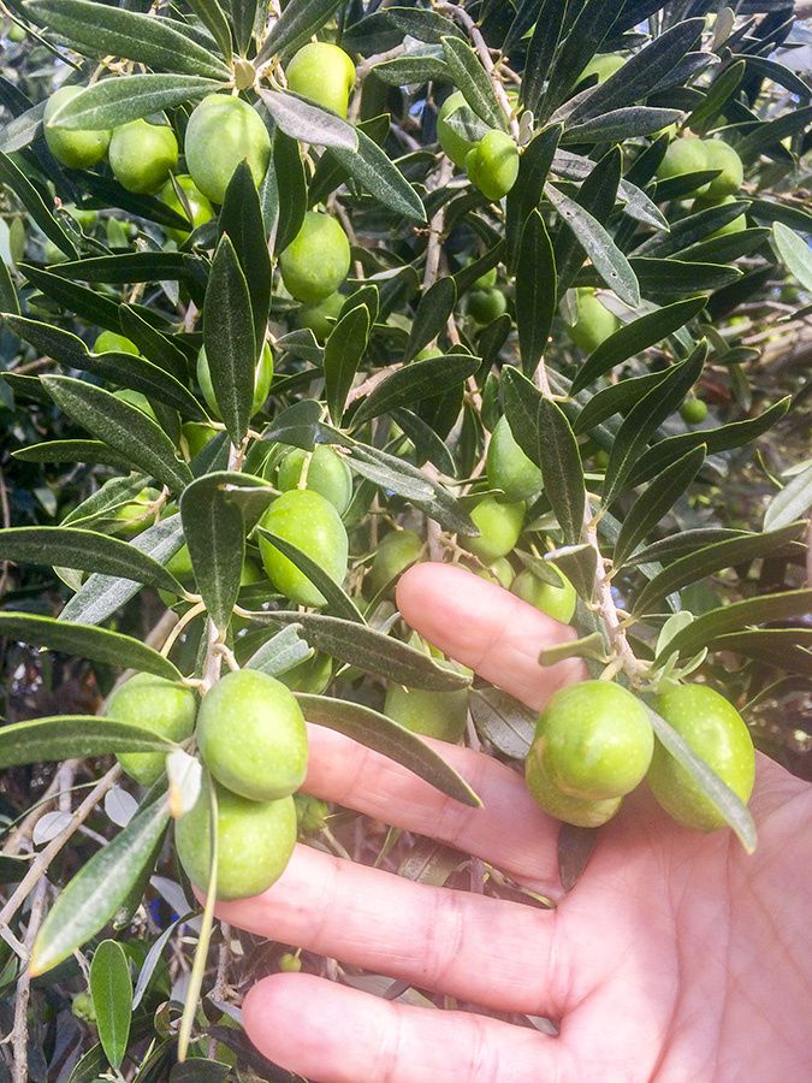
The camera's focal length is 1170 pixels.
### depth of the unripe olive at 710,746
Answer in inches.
7.9 in

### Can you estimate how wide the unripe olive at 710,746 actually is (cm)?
1.7 cm

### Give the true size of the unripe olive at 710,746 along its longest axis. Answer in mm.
25 mm

